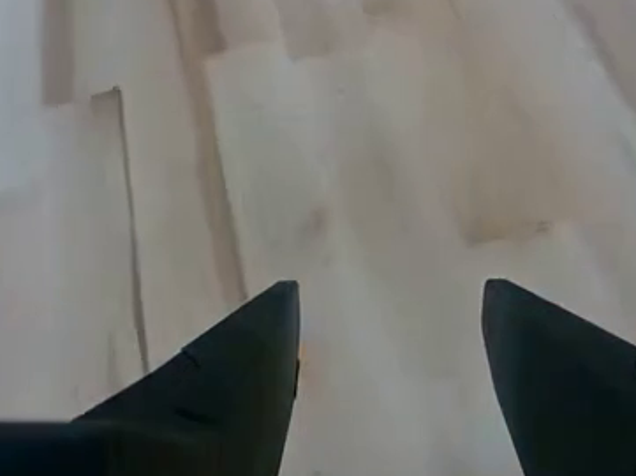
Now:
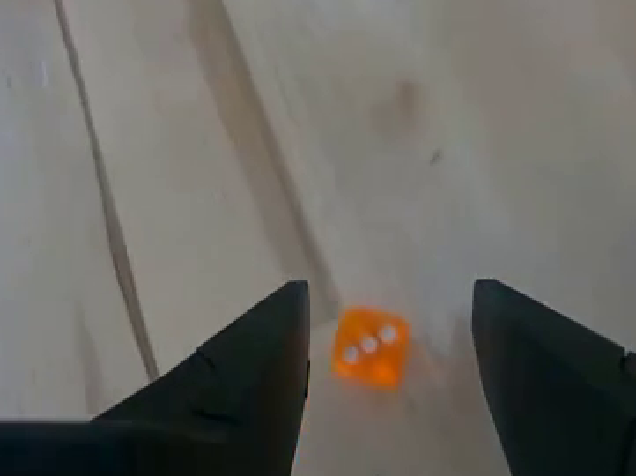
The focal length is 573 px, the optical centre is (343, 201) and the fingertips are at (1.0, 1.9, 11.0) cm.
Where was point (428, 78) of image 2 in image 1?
[332, 205]
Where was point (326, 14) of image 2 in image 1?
[280, 163]
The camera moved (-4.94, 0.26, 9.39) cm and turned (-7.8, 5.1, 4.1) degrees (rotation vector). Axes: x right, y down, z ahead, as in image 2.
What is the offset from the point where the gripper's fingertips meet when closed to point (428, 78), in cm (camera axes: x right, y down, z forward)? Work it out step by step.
Match in image 1: (332, 205)
Lens distortion: small
Corrected for the turn = (332, 205) rotated by (7.8, -5.1, -4.1) degrees = (278, 129)
Disparity in x = 278 − 428 = -150 px
Pixels from centre = 278 − 343 = -65 px
Depth = (focal length × move right − pixels from centre × move ahead) / disparity = (573 × (-4.94) − (-65) × 9.39) / (-150) = (-2830.62 − (-610.35)) / (-150) = -2220.27 / (-150) = 14.8 cm
Right of the camera = (x − centre x) × depth / focal length = (428 − 343) × 14.8 / 573 = 2.2 cm
Down from the camera = (y − centre y) × depth / focal length = (78 − 201) × 14.8 / 573 = -3.2 cm
Offset = (right, down, depth) − fingertips = (2.2, -3.2, 14.8) − (1.0, 1.9, 11.0) = (1.2, -5.1, 3.8) cm
Would the fingertips close on that exact spot? no
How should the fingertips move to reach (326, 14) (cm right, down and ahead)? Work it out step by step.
Match in image 1: (280, 163)
Lens distortion: small
Corrected for the turn = (280, 163) rotated by (7.8, -5.1, -4.1) degrees = (221, 89)
Disparity in x = 221 − 326 = -105 px
Pixels from centre = 221 − 343 = -122 px
Depth = (focal length × move right − pixels from centre × move ahead) / disparity = (573 × (-4.94) − (-122) × 9.39) / (-105) = (-2830.62 − (-1145.58)) / (-105) = -1685.04 / (-105) = 16.0 cm
Right of the camera = (x − centre x) × depth / focal length = (326 − 343) × 16.0 / 573 = -0.5 cm
Down from the camera = (y − centre y) × depth / focal length = (14 − 201) × 16.0 / 573 = -5.2 cm
Offset = (right, down, depth) − fingertips = (-0.5, -5.2, 16.0) − (1.0, 1.9, 11.0) = (-1.5, -7.1, 5.0) cm
Would the fingertips close on that exact spot? no
